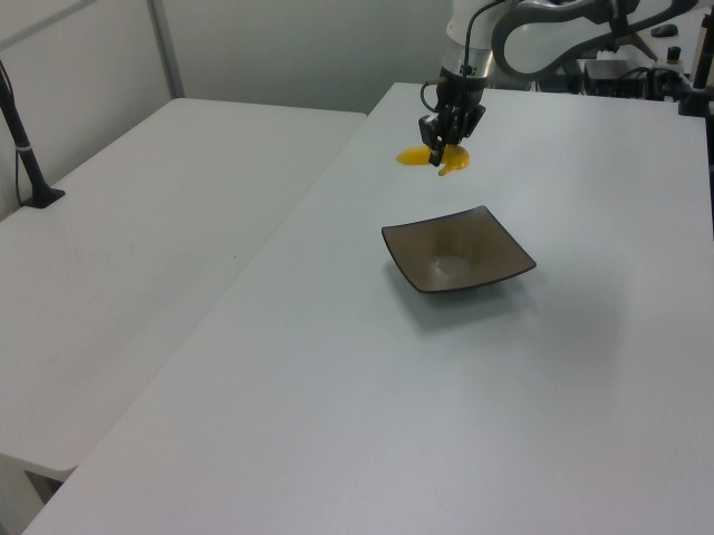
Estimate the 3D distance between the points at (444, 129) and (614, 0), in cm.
36.1
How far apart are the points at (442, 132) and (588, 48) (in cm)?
30.3
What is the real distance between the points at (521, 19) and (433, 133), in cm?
26.3
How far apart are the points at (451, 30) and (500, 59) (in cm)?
12.9
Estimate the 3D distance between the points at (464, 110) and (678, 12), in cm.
36.3
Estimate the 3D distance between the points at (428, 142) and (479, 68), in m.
0.16
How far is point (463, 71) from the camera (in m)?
1.04
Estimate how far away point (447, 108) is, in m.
1.10
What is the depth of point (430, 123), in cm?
110.1
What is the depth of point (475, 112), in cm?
116.4
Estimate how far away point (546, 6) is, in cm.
90.5
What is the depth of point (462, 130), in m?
1.16
